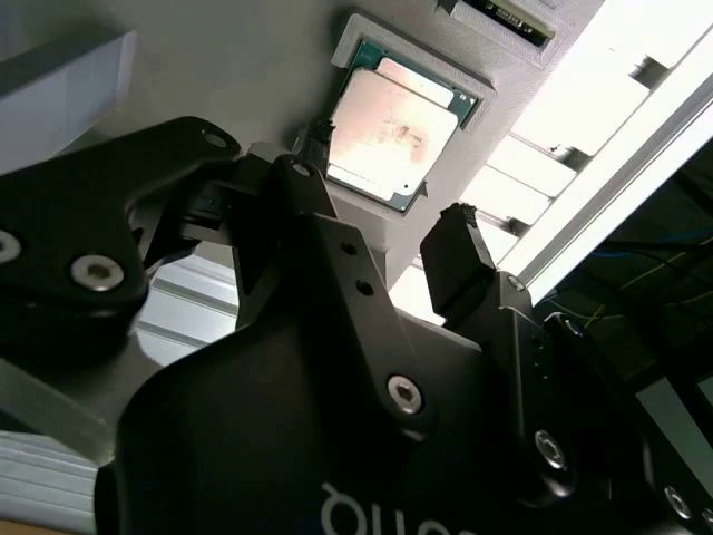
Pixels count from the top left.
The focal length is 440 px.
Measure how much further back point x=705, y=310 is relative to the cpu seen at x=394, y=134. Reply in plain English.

About 117.3 centimetres.

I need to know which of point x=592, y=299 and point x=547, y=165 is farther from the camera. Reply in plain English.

I think point x=592, y=299.

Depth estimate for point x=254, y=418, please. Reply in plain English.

I'd estimate 6.2 centimetres.

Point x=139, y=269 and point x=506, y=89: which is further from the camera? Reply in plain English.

point x=506, y=89

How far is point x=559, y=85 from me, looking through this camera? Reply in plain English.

Approximately 17.1 centimetres.

